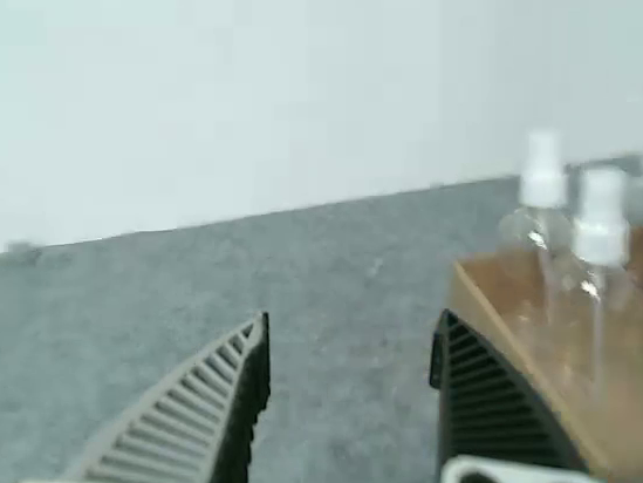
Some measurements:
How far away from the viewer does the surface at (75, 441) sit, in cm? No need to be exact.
About 29 cm
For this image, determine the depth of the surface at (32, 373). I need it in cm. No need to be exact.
About 33 cm
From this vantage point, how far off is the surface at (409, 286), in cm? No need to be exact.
About 36 cm
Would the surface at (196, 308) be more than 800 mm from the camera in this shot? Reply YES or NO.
NO
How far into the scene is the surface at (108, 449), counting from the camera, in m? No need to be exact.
About 0.08 m
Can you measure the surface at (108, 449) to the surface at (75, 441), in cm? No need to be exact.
About 24 cm
